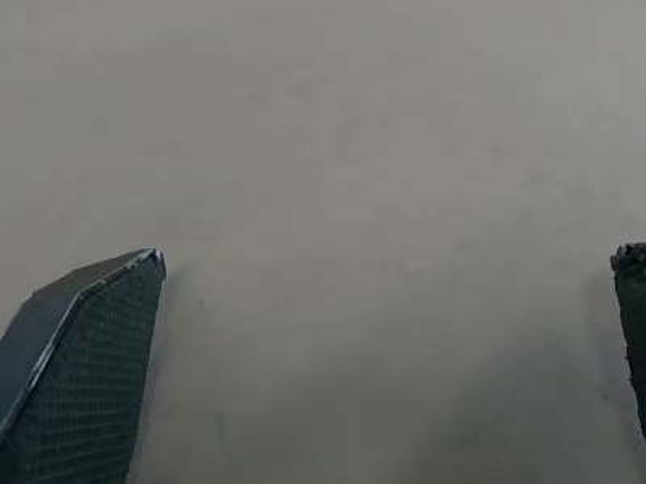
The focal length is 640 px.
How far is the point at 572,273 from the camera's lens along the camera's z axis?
113 mm

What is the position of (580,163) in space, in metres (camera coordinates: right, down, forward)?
(0.055, -0.017, 0.134)

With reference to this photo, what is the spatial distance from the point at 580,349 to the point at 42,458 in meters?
0.080

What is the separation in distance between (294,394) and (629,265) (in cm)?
5.3

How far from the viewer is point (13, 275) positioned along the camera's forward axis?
112 millimetres

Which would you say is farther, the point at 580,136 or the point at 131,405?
the point at 580,136

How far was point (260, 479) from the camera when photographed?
9.0 cm

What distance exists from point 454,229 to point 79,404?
75 millimetres

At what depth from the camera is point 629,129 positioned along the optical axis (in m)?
0.141

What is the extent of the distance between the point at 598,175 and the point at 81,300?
0.105m

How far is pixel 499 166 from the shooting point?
133mm

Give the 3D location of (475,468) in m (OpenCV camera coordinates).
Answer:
(0.021, 0.032, 0.090)

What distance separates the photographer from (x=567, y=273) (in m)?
0.113

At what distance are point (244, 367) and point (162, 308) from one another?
0.060 feet

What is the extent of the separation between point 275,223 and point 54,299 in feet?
0.173

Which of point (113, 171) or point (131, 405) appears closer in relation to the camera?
point (131, 405)

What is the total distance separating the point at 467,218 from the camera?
123mm

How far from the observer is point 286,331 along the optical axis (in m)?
0.105

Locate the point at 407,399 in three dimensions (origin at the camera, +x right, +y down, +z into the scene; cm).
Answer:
(1.3, 2.4, 9.7)

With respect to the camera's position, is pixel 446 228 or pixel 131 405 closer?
pixel 131 405

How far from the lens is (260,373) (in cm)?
10.0
